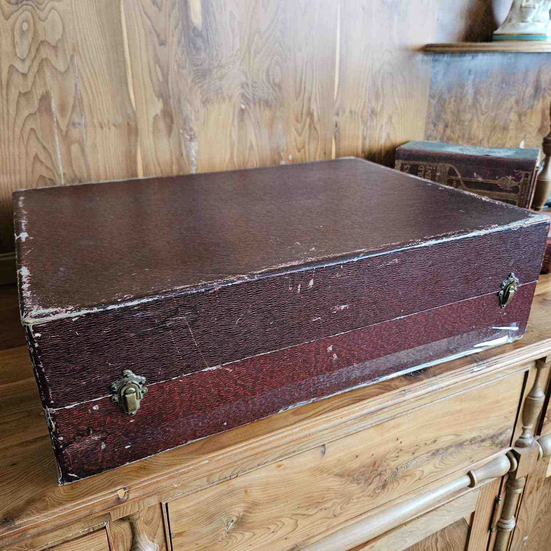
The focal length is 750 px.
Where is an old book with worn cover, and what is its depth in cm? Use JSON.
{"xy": [474, 169], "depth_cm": 101.2}
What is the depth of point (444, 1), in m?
1.09
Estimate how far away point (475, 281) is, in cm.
77.2
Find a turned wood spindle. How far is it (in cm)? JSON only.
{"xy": [532, 408], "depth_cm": 87.7}
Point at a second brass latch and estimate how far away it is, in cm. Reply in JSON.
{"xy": [508, 290], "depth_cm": 79.1}
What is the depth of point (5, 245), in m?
0.94
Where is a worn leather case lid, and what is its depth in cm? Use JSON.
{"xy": [226, 227], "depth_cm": 75.9}
